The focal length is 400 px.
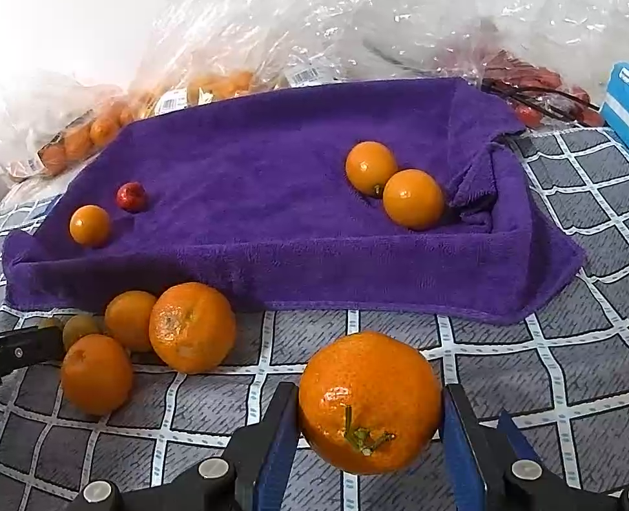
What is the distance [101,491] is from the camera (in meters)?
0.065

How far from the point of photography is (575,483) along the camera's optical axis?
0.344 feet

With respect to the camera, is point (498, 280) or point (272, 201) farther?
point (272, 201)

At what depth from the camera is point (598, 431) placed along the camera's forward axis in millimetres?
113

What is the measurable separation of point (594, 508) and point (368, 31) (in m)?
0.350

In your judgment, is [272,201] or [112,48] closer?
[272,201]

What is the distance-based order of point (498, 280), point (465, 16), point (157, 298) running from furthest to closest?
point (465, 16), point (157, 298), point (498, 280)

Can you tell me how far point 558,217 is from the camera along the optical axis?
0.210 metres

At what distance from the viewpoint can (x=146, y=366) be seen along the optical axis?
191mm

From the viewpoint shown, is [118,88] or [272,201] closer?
[272,201]

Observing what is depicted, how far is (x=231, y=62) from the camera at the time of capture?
395 mm

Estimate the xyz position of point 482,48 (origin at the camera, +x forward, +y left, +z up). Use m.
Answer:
(0.284, -0.135, 0.180)

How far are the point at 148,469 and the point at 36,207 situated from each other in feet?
1.210

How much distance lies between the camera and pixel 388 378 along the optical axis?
0.098 meters

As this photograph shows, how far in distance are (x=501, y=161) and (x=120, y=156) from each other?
1.061 feet

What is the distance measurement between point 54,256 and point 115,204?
77mm

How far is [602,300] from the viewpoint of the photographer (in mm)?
157

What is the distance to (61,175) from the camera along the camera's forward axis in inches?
16.58

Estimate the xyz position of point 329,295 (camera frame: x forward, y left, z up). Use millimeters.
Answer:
(186, -7, -19)

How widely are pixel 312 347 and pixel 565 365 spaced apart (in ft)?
0.372

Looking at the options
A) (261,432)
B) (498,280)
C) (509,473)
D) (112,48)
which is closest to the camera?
(509,473)

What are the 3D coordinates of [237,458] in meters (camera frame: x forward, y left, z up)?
(0.079, 0.018, -0.044)

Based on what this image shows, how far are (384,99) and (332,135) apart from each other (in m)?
0.054
